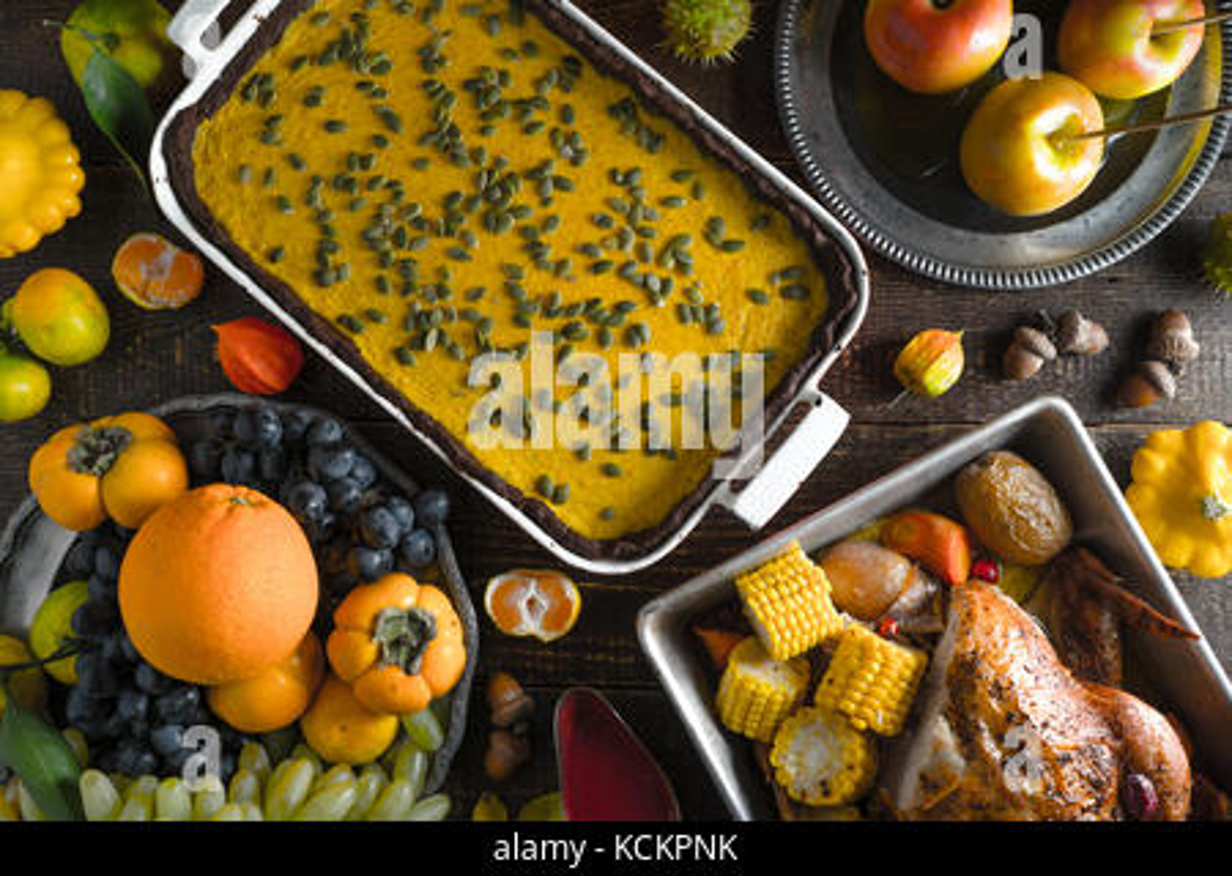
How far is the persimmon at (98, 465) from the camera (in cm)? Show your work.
Endpoints: (28, 473), (188, 473)
True span ≈ 7.5 cm
Apparent span = 188 − 28 = 160 px
Focal length ≈ 1460 px
Depth = focal length × true span / apparent span = 1460 × 7.5 / 160 = 68.4 cm
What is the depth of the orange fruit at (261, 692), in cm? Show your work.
Endpoints: (211, 710), (322, 648)
True span ≈ 5.9 cm
Apparent span = √((322 − 211)² + (710 − 648)²) = 127 px
Depth = focal length × true span / apparent span = 1460 × 5.9 / 127 = 67.8 cm
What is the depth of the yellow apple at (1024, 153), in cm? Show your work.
Endpoints: (959, 144), (1106, 144)
True span ≈ 6.9 cm
Apparent span = 1106 − 959 = 147 px
Depth = focal length × true span / apparent span = 1460 × 6.9 / 147 = 68.5 cm
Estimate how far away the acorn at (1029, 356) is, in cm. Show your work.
Endpoints: (1027, 326), (1027, 380)
True span ≈ 2.7 cm
Apparent span = 380 − 326 = 54 px
Depth = focal length × true span / apparent span = 1460 × 2.7 / 54 = 73.0 cm
